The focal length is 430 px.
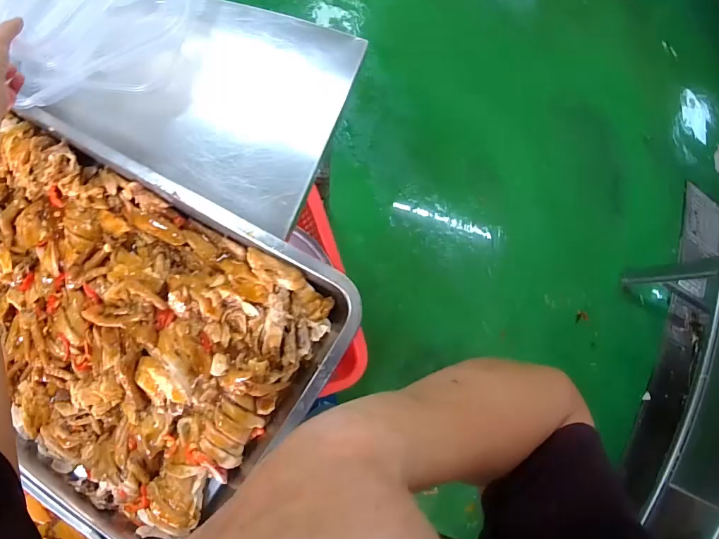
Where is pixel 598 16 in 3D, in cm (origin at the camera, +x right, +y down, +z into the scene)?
(129.5, -118.3, 166.3)

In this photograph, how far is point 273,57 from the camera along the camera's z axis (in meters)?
0.46

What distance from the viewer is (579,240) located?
4.633 ft

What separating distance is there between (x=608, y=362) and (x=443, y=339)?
0.74m

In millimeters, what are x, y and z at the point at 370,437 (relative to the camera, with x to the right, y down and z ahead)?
(6, 54, 133)

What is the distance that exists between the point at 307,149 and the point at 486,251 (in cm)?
104.4

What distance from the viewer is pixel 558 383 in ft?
0.81

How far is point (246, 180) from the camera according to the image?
0.44 metres

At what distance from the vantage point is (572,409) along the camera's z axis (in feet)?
0.81

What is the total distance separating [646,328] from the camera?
1481mm

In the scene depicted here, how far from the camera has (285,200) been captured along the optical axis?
0.44m

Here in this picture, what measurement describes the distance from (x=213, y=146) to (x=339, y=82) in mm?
162

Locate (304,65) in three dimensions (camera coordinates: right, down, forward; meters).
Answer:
(-0.055, -0.236, 0.461)

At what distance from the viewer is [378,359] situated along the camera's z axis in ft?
4.62

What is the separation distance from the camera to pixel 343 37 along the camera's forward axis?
467mm

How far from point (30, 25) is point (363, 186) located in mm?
1129
